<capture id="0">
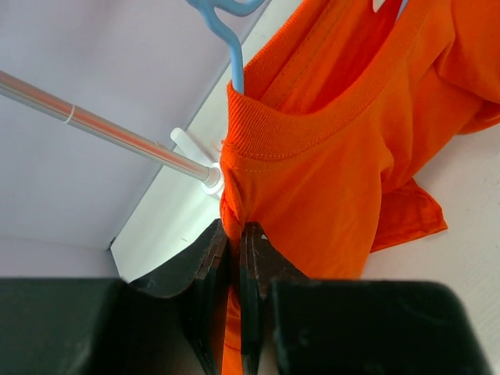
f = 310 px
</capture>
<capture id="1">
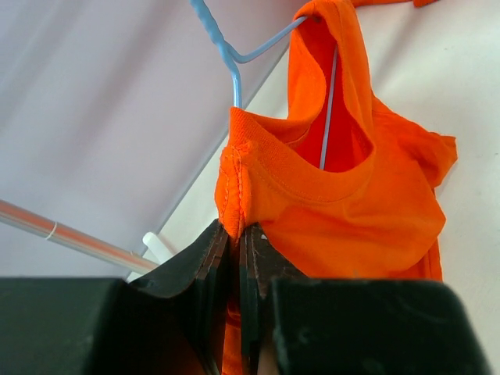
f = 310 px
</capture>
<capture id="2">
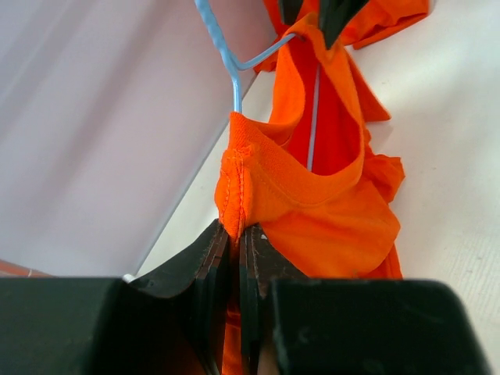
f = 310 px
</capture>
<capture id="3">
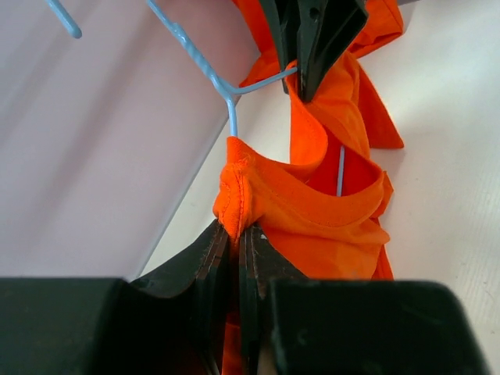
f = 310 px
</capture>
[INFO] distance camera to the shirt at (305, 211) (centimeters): 16.3
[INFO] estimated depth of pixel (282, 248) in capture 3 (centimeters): 15.8
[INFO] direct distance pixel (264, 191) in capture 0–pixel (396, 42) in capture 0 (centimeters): 12.2
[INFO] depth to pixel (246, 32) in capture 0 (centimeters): 60.7
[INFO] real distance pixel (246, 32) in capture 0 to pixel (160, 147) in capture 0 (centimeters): 34.2
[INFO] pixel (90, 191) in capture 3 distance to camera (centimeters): 60.6
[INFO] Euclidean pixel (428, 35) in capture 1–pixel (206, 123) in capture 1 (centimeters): 44.4
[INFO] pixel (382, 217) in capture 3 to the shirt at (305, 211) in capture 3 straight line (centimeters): 30.3
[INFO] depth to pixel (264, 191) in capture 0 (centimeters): 13.4
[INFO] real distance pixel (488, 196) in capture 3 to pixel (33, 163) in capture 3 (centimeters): 68.9
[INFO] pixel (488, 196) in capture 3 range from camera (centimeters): 36.0
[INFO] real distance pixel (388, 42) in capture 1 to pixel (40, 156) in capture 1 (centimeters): 63.5
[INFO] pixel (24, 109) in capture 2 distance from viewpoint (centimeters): 50.6
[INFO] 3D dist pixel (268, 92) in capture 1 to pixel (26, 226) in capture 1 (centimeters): 51.4
